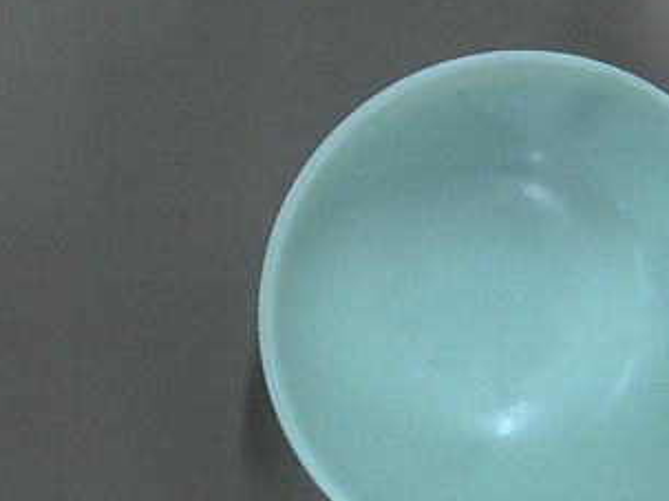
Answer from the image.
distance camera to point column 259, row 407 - 0.316 meters.
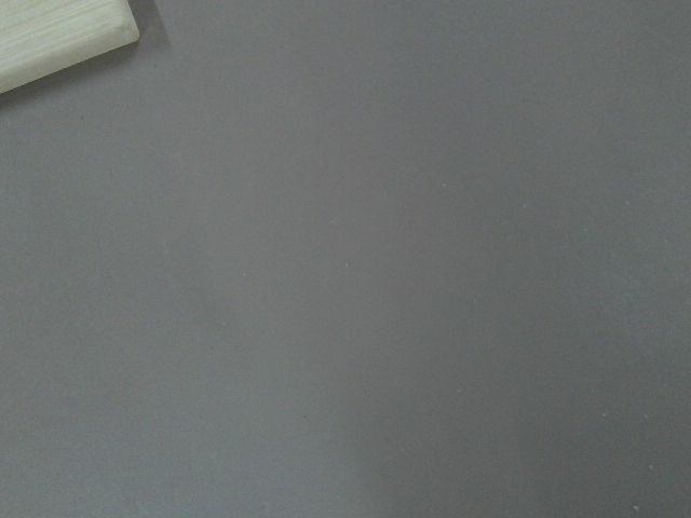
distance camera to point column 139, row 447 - 0.275 meters.
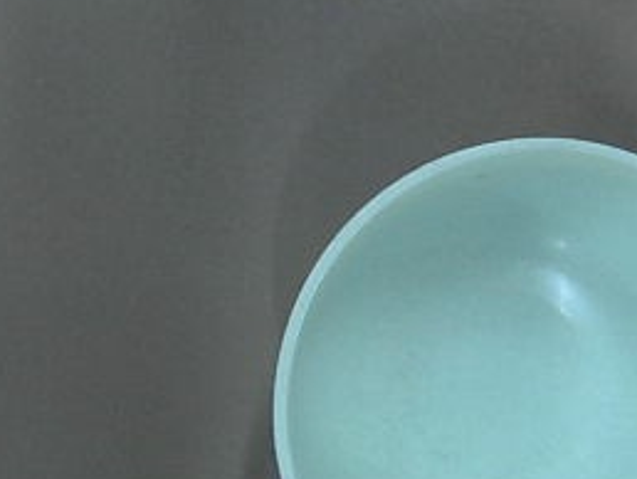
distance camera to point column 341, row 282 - 0.302 meters.
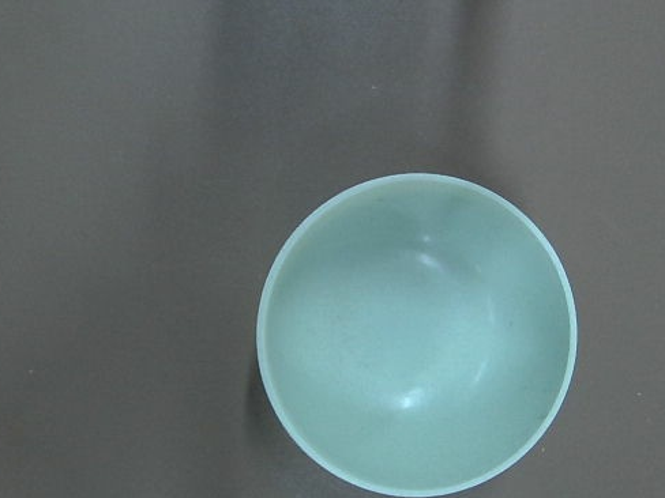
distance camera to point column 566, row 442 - 0.324 meters.
